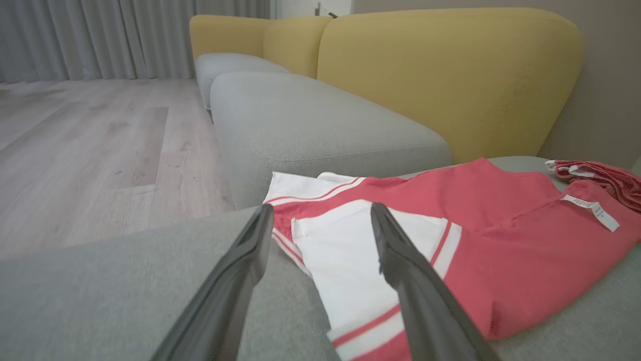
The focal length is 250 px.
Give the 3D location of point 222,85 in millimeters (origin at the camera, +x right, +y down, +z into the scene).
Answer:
(-410, -445, 1019)

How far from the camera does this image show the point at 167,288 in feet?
0.570

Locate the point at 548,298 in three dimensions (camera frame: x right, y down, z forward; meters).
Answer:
(0.166, 0.078, 0.169)

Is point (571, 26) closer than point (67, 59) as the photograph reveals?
Yes

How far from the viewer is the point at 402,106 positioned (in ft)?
2.830

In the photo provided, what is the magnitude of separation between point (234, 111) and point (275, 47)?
5.120 ft

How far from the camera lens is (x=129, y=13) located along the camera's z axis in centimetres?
235.2

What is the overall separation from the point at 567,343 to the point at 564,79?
0.762 m

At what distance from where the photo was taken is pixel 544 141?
28.72 inches

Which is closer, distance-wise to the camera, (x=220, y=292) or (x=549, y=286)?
(x=220, y=292)

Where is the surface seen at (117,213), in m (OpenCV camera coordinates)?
(-0.656, 0.072, 0.771)

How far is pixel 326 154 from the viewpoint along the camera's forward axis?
50.2 cm

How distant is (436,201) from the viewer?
0.932 feet

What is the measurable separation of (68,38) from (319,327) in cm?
359.2

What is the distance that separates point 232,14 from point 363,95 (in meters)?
2.613

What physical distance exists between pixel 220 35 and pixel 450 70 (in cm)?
227.1

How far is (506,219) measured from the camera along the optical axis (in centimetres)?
25.4

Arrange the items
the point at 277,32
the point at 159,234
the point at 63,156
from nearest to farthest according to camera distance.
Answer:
1. the point at 159,234
2. the point at 63,156
3. the point at 277,32

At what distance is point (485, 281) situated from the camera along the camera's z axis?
173 mm

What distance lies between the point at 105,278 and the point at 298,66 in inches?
65.29

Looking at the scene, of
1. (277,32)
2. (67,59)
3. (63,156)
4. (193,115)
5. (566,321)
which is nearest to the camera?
(566,321)

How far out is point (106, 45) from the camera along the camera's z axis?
2388mm

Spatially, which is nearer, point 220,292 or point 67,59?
point 220,292
